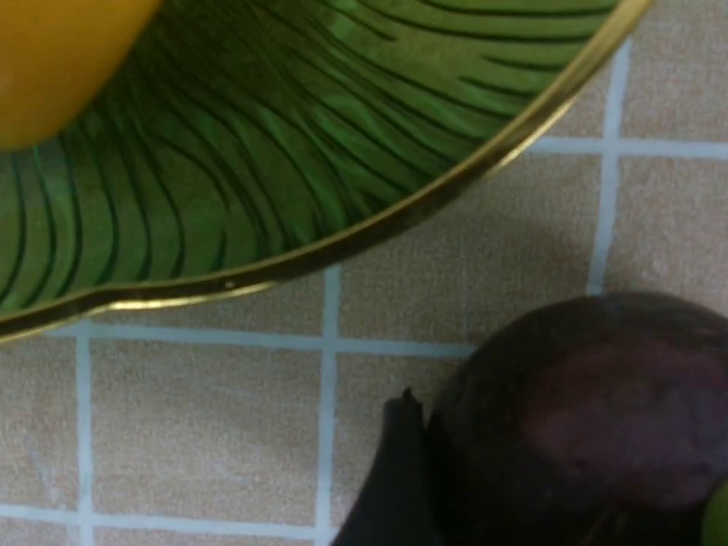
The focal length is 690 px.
1. What's the 3D distance the surface at (x=513, y=465) to the surface at (x=231, y=379) in centimeters? Tell me briefly.
Roughly 7 centimetres.
2. What is the true 3D distance from the surface at (x=251, y=345) to the surface at (x=654, y=342) in centimeters? Tell me briefly.
It's about 7 centimetres.
3. How much farther from the camera is the surface at (x=148, y=98) than the surface at (x=605, y=27) in centimeters? Tell me briefly.
Depth difference is 3 centimetres.
4. In this image, which is closer: the surface at (x=251, y=345) or the surface at (x=513, y=465)? Tell me briefly.
The surface at (x=513, y=465) is nearer the lens.
5. How far is the surface at (x=605, y=27) from the surface at (x=148, y=98) in centimeters? Tell me briefly.
~8 centimetres
6. Find the depth of the surface at (x=23, y=227). (in centimeters) Tell me briefly.
11 centimetres from the camera.
